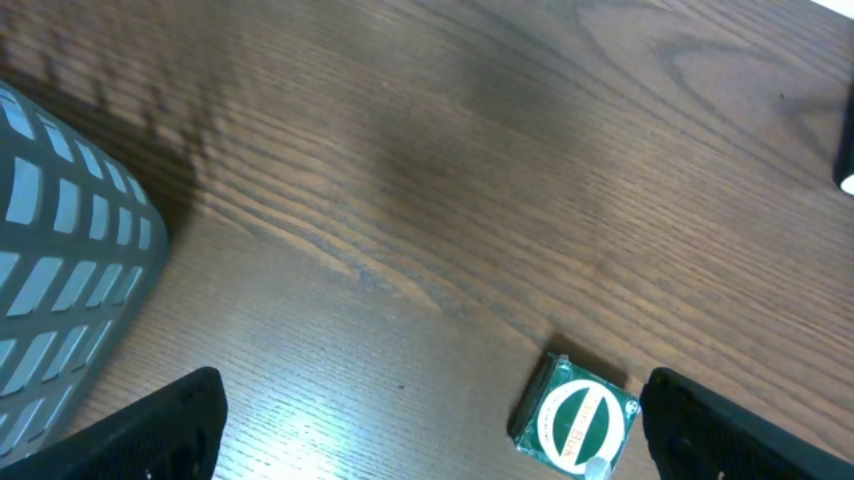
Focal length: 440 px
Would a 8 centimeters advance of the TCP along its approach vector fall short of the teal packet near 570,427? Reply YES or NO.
YES
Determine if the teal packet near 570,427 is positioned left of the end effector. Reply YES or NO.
NO
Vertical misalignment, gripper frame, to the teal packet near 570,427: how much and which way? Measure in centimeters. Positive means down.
14.8
